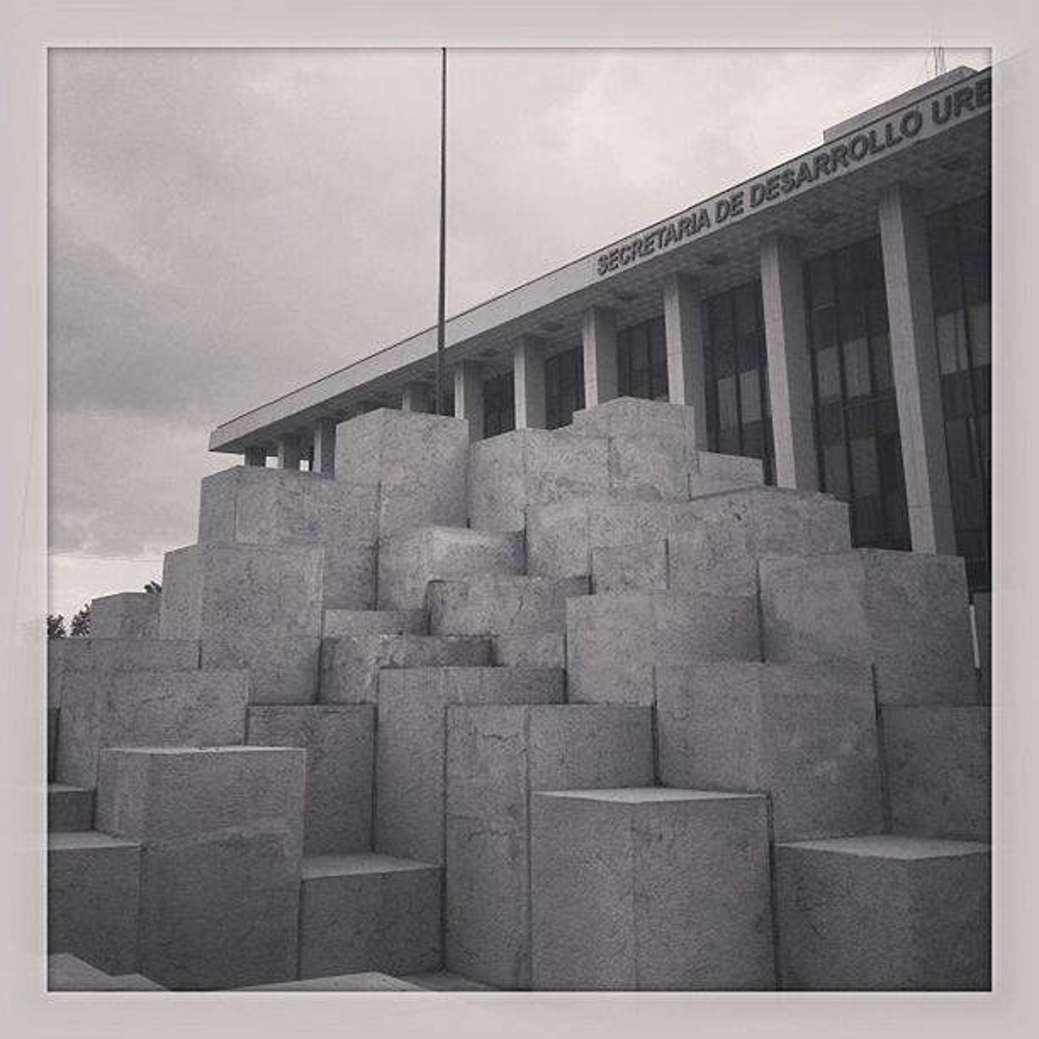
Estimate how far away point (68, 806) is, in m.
6.414
